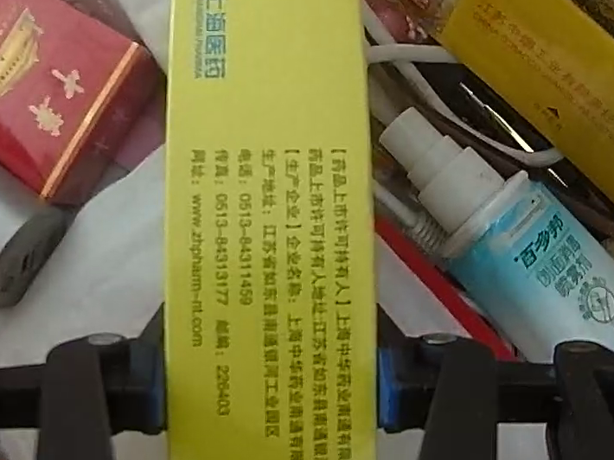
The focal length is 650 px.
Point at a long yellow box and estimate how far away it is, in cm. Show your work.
Pixel: (266, 172)
Endpoints: (165, 201), (370, 199)
Span in pixels = sqrt((370 - 165)**2 + (201 - 199)**2) = 205 px
Real span ~ 3.5 cm
Distance = focal length * real span / span in pixels = 650 * 3.5 / 205 = 11.1 cm
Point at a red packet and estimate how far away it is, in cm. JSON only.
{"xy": [31, 78], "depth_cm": 18.7}
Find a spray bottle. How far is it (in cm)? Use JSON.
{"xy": [516, 250], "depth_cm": 16.3}
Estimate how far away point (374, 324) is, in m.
0.106
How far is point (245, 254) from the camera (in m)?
0.108
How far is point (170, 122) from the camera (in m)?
0.112
